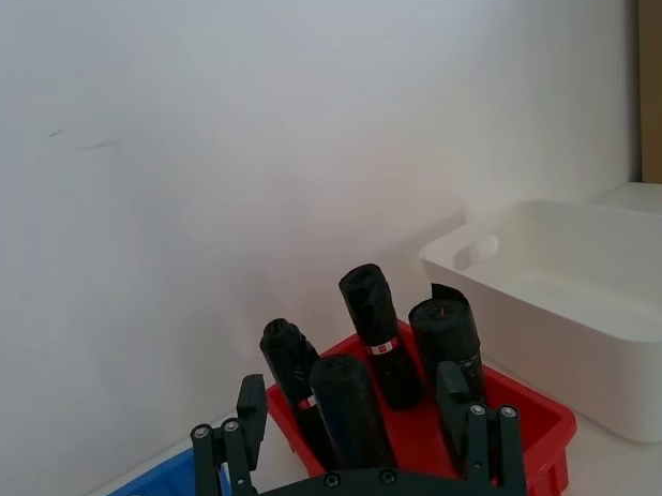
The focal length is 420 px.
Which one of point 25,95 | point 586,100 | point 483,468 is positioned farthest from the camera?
point 586,100

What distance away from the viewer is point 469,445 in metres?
0.149

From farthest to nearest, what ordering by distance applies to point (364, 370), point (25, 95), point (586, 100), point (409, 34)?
1. point (586, 100)
2. point (409, 34)
3. point (25, 95)
4. point (364, 370)

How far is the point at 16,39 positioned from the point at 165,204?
19.3cm

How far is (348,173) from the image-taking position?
0.548m

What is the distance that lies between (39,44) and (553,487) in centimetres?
57.3

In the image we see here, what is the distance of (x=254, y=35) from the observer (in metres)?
0.464

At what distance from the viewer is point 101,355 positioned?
0.460 m

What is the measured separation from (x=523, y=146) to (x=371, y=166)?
0.285 metres

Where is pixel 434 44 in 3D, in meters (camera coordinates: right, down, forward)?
(0.140, -0.276, 0.565)

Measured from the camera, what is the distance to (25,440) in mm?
442

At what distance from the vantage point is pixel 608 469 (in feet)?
1.090

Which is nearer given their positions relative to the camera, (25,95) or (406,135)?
(25,95)

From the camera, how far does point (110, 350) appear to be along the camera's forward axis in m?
0.463

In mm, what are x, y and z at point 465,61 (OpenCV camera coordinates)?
(191, -265, 592)

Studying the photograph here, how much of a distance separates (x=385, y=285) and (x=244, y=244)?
191 millimetres

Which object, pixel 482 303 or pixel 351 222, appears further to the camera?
pixel 351 222

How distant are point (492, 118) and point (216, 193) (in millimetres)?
425

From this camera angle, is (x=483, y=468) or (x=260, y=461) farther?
(x=260, y=461)

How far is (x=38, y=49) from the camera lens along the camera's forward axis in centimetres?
38.6

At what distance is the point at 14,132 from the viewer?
1.278 ft

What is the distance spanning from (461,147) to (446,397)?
0.517 m

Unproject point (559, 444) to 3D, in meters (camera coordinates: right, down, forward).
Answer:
(0.158, 0.136, 0.290)
